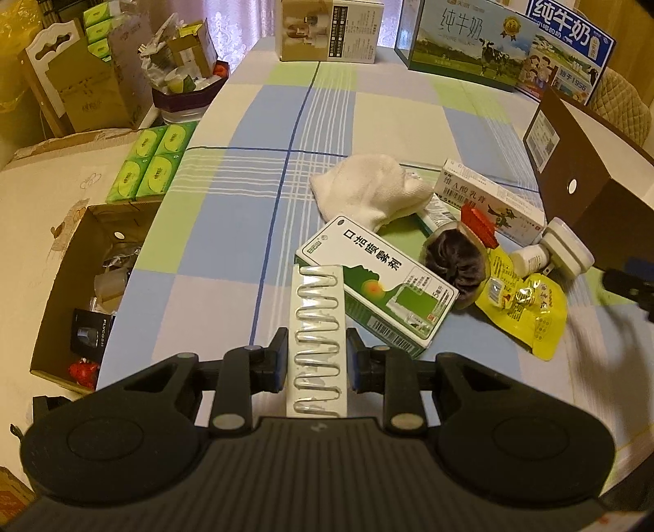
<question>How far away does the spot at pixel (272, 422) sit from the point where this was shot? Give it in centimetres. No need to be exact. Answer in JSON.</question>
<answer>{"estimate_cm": 6}</answer>
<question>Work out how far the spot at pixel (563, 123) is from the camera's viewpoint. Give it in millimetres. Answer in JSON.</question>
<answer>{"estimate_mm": 270}</answer>
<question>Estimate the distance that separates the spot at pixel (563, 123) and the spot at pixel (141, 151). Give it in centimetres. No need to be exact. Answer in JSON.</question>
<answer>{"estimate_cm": 80}</answer>
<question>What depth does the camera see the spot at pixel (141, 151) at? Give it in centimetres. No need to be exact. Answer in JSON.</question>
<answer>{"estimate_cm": 59}</answer>
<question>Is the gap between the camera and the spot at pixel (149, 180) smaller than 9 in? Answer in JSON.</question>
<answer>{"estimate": false}</answer>
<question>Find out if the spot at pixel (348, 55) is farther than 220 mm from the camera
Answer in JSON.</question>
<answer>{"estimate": true}</answer>
